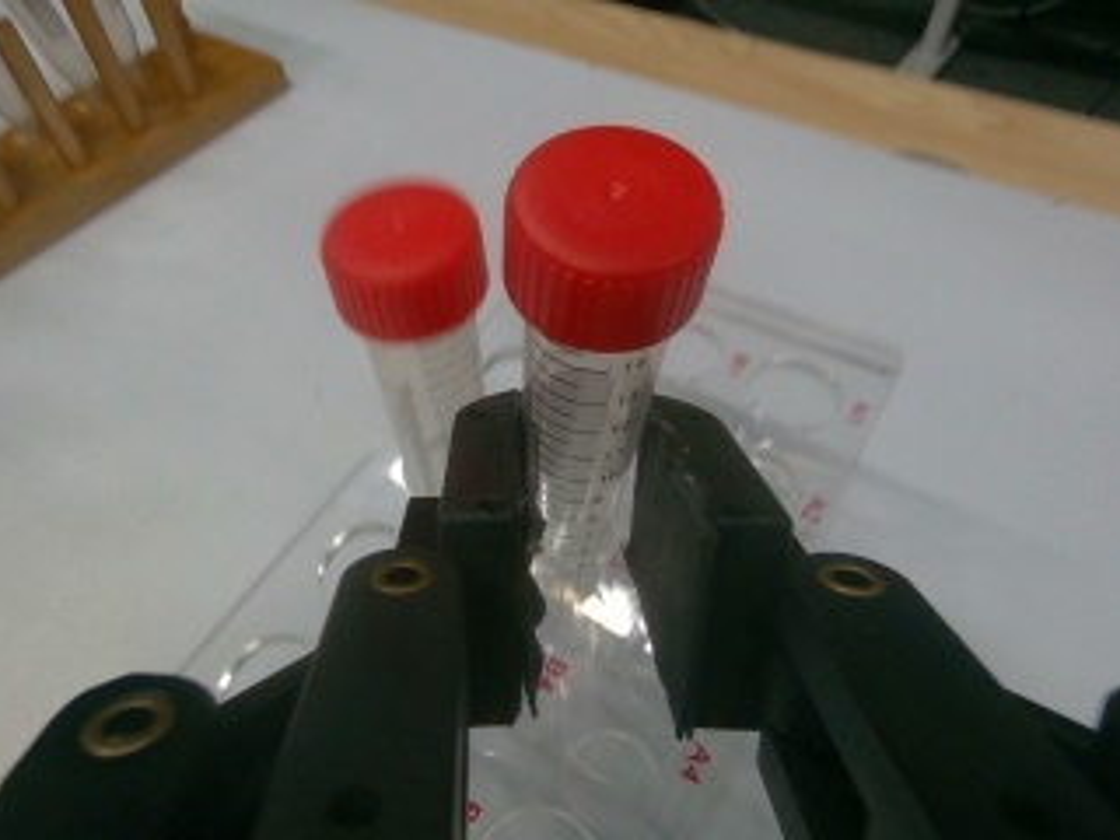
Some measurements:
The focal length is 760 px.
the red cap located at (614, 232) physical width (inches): 0.6
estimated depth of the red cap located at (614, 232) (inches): 2.3
